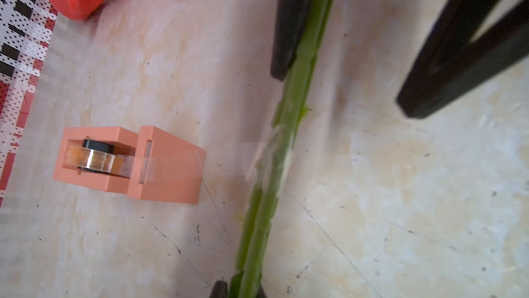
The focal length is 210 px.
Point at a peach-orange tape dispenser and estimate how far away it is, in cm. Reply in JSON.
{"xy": [147, 165], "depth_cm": 12.6}
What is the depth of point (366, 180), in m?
0.120
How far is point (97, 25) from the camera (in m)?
0.303
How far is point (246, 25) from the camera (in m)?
0.178
